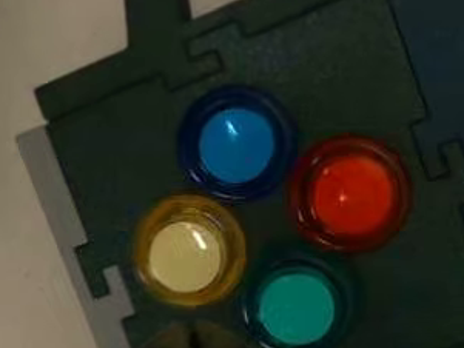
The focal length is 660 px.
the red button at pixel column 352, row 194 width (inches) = 1.3
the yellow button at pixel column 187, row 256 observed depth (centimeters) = 19.0
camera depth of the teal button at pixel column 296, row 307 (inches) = 7.2
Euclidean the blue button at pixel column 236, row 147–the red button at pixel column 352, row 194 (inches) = 1.3
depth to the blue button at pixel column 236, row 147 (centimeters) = 18.1
